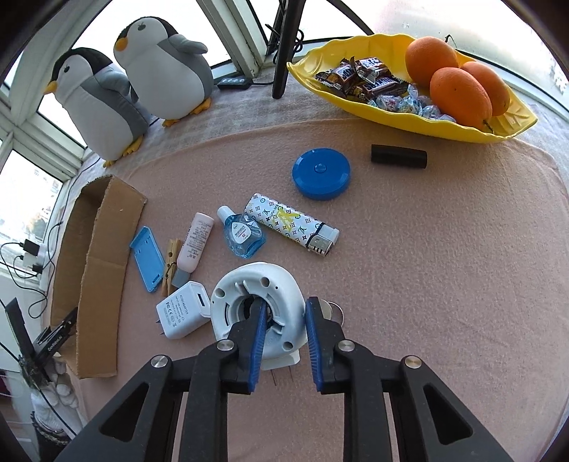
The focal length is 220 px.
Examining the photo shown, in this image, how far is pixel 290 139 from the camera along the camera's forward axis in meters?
0.211

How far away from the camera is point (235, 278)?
11.5 cm

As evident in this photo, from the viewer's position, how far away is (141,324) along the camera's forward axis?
0.199 metres

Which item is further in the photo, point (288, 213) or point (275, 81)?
point (275, 81)

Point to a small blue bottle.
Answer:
[244,233]

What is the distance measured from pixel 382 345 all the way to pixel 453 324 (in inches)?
2.32

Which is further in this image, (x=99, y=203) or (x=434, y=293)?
(x=99, y=203)

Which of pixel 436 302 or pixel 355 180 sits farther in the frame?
pixel 355 180

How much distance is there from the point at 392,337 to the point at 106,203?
30.8cm

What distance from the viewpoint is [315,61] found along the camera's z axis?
19.0cm

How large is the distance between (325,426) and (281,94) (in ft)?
1.181

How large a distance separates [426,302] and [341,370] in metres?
0.107

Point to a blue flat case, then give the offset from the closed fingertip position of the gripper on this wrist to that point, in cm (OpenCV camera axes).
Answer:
[149,258], offset (-15.4, -2.4, 8.6)

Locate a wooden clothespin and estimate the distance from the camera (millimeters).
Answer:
[171, 263], 193 millimeters

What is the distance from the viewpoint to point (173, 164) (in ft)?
0.848

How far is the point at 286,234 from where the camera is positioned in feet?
0.562

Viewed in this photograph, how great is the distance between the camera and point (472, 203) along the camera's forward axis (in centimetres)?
13.9

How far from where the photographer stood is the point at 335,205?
17.6 cm

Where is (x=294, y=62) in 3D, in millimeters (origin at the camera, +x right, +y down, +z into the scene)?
(15, -297, 261)

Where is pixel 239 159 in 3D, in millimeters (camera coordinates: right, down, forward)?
(-50, -95, 222)

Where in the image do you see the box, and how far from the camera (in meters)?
[103,249], 0.188 meters

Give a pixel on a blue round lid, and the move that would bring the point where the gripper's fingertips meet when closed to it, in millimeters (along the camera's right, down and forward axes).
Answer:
(321,173), offset (29, -97, 44)

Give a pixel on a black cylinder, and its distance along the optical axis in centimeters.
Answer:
(398,156), 16.0 centimeters
